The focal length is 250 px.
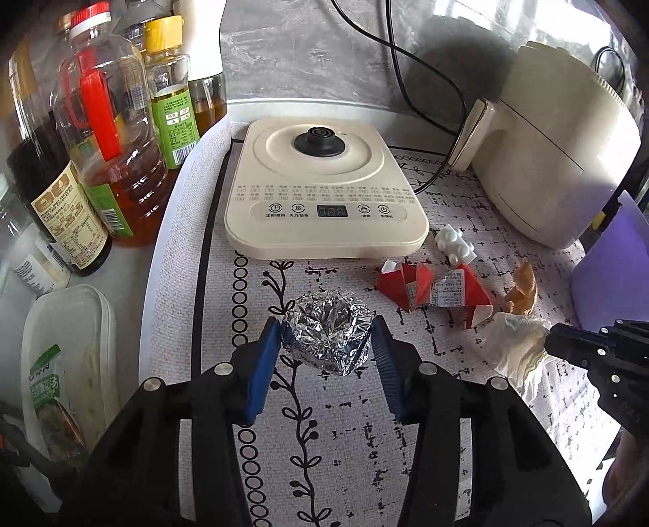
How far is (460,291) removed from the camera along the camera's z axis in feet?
0.569

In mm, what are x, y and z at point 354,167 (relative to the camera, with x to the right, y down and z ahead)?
(31, -94, 240)

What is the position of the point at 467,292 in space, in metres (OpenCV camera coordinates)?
(0.112, 0.026, 0.171)

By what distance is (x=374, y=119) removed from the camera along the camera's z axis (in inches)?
12.42

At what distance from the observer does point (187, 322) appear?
0.155 m

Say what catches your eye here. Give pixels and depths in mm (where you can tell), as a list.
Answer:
- cream induction cooker (325, 195): 209 mm
- lidded white container (65, 357)
- cream air fryer (556, 146)
- crumpled foil ball (327, 330): 107 mm

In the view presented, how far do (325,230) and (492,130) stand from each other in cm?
25.7

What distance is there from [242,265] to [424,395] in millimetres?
161

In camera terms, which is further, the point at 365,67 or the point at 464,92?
the point at 464,92

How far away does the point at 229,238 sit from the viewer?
178 millimetres

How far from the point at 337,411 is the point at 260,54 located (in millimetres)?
378

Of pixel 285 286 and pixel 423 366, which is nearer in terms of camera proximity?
pixel 423 366

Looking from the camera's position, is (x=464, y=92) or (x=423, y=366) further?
(x=464, y=92)

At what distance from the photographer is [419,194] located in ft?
0.901

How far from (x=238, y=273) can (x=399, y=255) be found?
0.420 ft

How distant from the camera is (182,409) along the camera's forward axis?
0.199ft

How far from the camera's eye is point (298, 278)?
7.49 inches

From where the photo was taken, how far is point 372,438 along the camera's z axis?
0.416 ft
